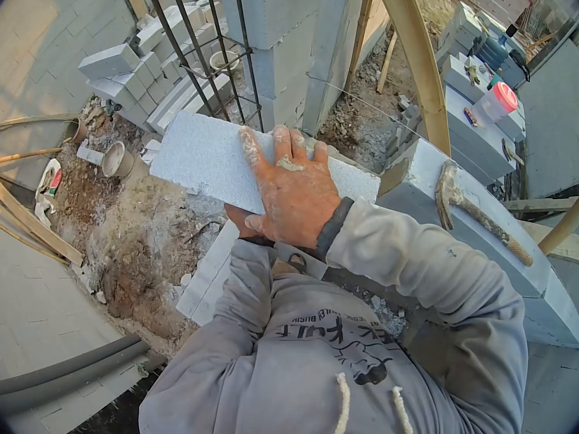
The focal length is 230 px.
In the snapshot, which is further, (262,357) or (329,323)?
(329,323)

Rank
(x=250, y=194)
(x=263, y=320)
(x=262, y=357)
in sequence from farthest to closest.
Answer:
(x=263, y=320) > (x=250, y=194) > (x=262, y=357)

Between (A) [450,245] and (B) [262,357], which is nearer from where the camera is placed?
(A) [450,245]

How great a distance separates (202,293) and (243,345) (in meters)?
0.846

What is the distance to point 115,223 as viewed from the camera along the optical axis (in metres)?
1.515

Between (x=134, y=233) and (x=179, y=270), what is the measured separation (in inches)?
19.85

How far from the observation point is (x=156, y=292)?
57.05 inches

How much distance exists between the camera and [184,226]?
59.15 inches

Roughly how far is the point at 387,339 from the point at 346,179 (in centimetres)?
22.8

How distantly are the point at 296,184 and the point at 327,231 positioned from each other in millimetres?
58

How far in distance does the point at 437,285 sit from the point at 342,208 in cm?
12.2

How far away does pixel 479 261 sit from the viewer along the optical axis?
174 mm

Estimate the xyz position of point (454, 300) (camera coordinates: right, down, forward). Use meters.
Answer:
(0.161, 0.083, 0.174)

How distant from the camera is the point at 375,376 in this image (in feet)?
0.606

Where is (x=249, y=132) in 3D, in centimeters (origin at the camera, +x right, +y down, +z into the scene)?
(-4.8, -10.0, 26.0)

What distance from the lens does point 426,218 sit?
14.79 inches

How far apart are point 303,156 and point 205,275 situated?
97.5 centimetres

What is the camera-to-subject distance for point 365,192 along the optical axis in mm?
290

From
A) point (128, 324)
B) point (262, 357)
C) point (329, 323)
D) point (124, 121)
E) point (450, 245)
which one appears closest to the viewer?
point (450, 245)

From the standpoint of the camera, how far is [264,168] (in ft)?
0.812

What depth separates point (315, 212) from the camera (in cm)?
21.7

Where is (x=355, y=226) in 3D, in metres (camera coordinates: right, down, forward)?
(0.057, 0.009, 0.196)

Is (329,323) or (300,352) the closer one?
(300,352)
